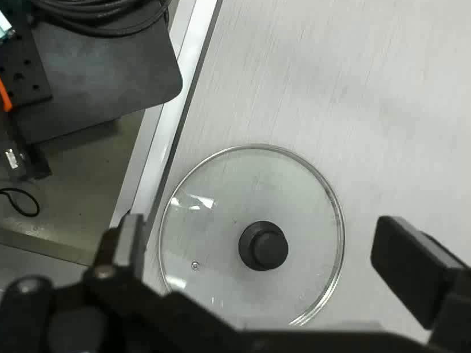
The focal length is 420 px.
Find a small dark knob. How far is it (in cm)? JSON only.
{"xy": [262, 242], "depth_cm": 50.0}
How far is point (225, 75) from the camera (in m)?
0.523
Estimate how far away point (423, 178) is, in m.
0.589
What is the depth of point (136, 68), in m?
0.457
